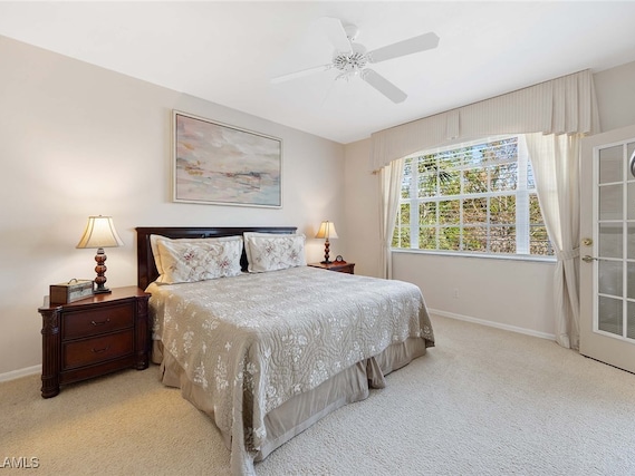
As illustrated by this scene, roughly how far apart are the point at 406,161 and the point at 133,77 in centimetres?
345

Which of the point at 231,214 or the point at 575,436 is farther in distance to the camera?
the point at 231,214

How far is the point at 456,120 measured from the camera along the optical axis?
11.4ft

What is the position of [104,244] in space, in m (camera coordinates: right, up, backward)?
(-1.71, -0.05, -2.32)

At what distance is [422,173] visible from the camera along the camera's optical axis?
415 centimetres

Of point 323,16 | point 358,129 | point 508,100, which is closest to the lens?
point 323,16

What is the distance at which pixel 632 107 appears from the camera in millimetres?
2510

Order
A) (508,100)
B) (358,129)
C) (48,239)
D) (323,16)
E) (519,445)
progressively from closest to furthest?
(519,445)
(323,16)
(48,239)
(508,100)
(358,129)

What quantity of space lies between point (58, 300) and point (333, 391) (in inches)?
80.9

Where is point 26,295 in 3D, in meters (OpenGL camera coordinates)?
(-2.34, -0.47, -2.32)

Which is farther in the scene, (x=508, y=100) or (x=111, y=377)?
(x=508, y=100)

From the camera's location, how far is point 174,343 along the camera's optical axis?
2.06 meters

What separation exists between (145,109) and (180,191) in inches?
33.1

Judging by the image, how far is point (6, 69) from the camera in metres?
2.23

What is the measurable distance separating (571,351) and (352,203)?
3.29 meters

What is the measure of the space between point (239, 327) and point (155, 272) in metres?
1.78

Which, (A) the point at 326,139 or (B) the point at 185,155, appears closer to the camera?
(B) the point at 185,155

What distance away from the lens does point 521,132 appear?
9.86 ft

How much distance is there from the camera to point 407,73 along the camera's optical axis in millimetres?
2687

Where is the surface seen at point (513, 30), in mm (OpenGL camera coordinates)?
(1459, 1541, -2120)

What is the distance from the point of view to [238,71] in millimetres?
2680

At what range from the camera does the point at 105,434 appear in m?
1.66

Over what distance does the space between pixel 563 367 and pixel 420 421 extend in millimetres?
1562
